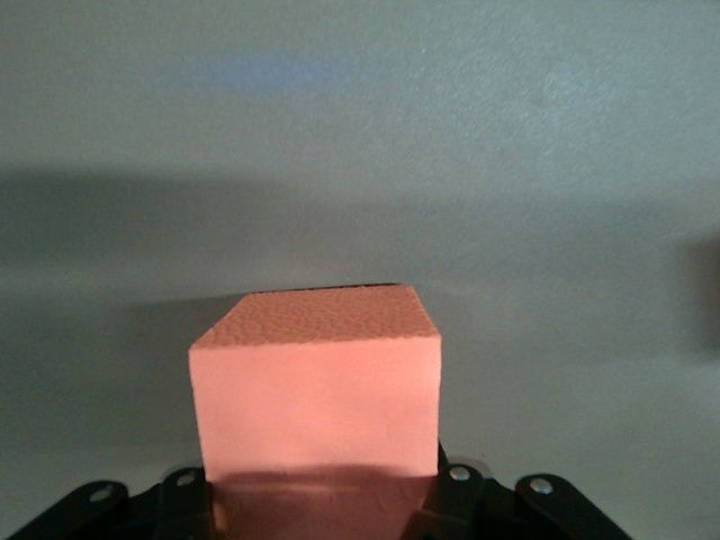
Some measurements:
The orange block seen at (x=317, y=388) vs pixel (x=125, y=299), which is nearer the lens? orange block seen at (x=317, y=388)
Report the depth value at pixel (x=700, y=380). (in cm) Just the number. 19.5
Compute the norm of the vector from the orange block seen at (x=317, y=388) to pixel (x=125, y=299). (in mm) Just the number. 94
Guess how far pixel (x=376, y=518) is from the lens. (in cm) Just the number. 11.4
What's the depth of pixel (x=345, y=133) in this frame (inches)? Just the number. 5.9
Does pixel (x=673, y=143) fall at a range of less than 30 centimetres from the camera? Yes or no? yes
